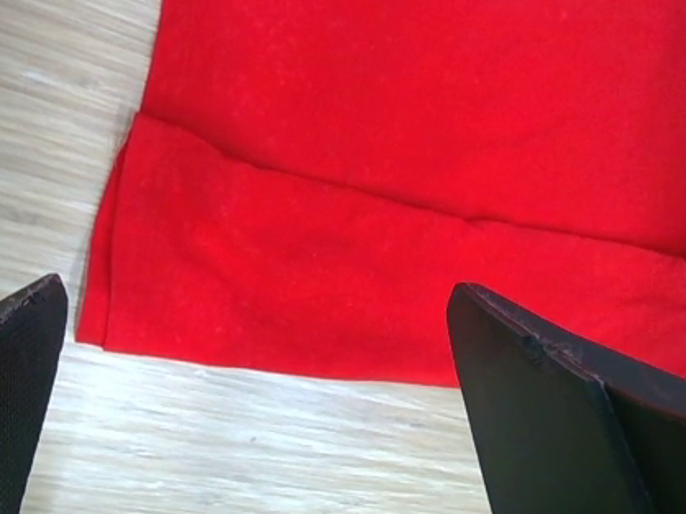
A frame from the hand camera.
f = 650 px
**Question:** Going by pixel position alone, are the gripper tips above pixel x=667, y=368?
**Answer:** Yes

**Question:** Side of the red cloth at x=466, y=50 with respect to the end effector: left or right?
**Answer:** Right

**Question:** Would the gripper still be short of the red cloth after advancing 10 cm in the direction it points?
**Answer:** Yes

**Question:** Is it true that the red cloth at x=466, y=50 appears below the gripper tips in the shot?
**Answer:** No

